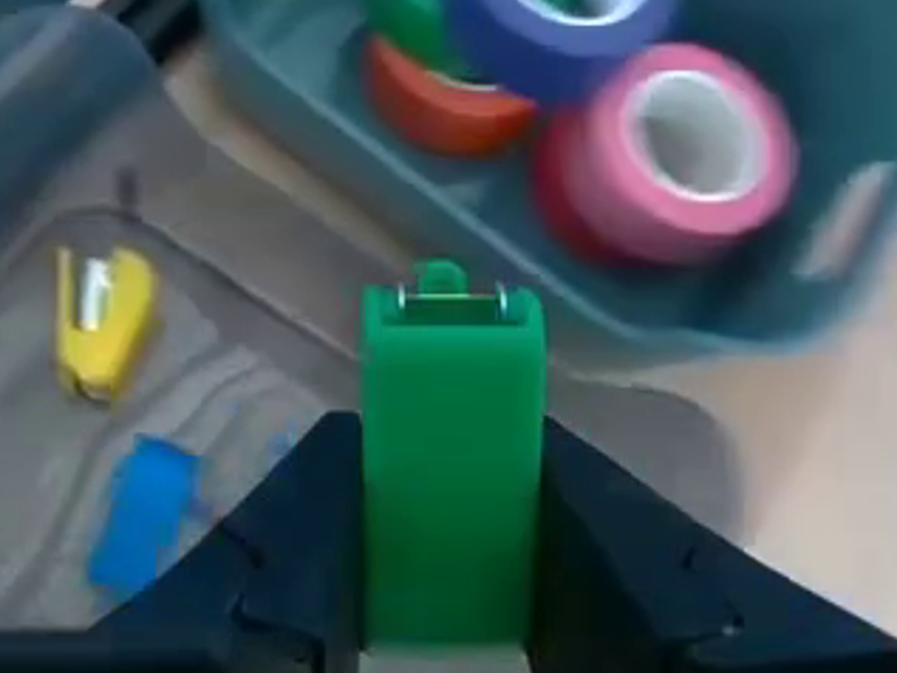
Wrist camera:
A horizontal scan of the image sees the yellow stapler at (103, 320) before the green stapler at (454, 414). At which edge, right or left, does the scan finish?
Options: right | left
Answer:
right
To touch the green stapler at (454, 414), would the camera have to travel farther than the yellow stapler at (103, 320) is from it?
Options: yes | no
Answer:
no
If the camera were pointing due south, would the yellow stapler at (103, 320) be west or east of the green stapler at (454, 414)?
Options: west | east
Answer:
east
